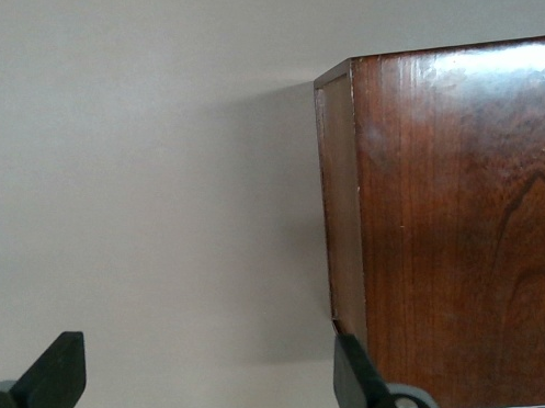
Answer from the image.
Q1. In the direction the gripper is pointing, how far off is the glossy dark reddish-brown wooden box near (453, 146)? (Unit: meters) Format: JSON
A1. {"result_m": 0.21}

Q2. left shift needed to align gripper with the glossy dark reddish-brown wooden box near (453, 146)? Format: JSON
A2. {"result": false}

